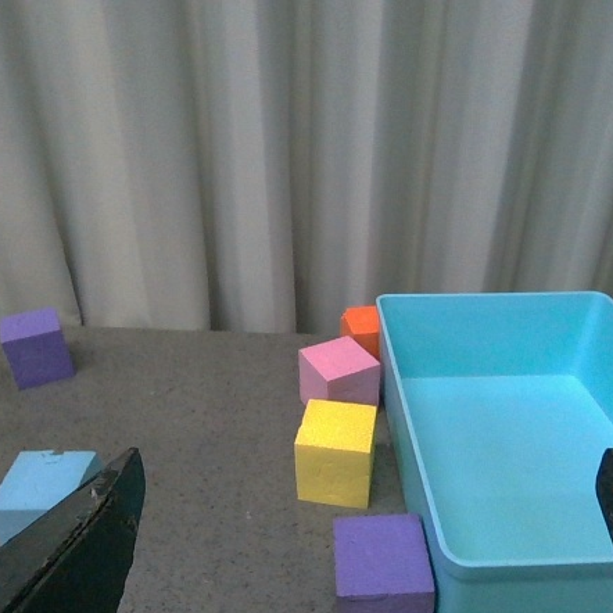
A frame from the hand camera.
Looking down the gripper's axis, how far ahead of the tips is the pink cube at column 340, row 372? 35.2 centimetres
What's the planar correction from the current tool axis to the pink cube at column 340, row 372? 1.5 centimetres to the right, 21.3 centimetres down
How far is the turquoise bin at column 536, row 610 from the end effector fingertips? 28.0 centimetres
